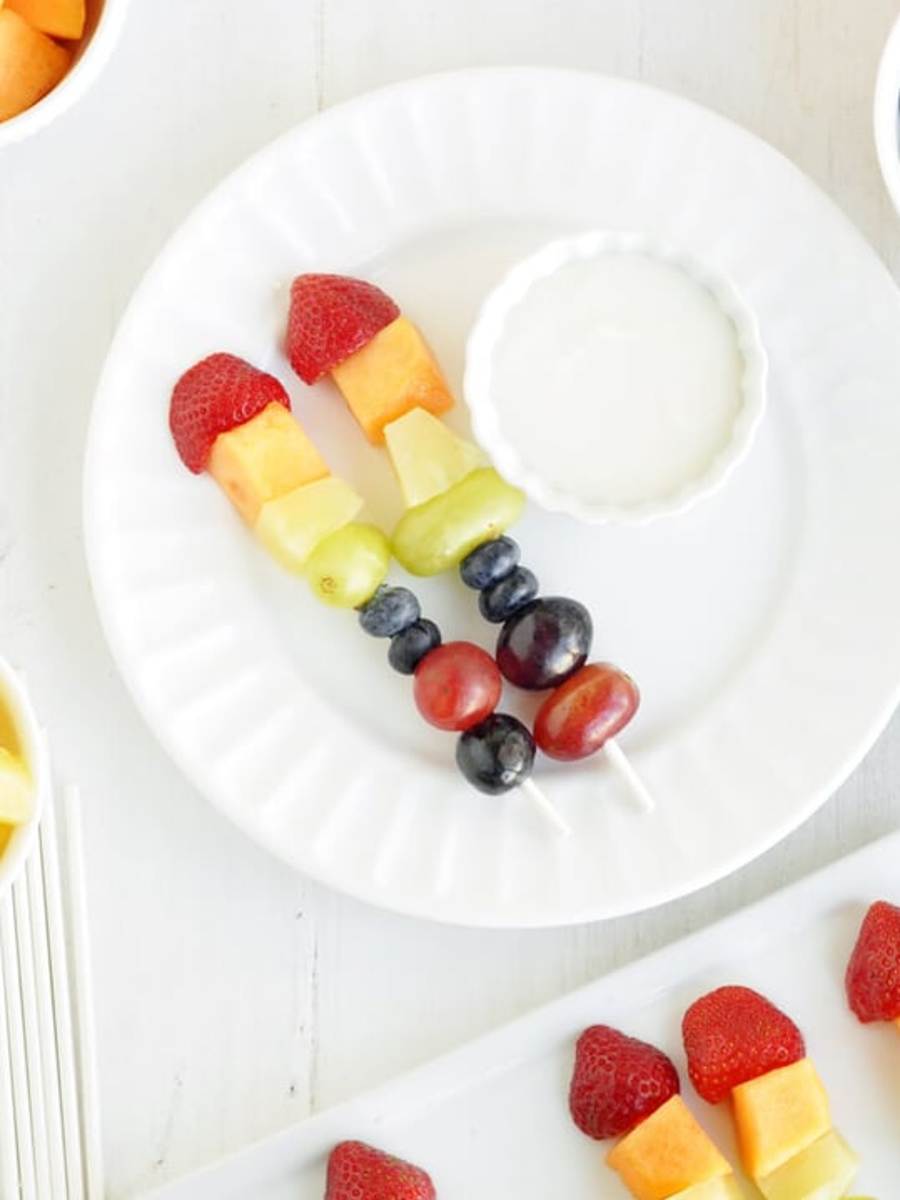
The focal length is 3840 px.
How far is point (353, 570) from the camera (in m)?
1.035
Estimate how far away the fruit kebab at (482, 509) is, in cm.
103.7
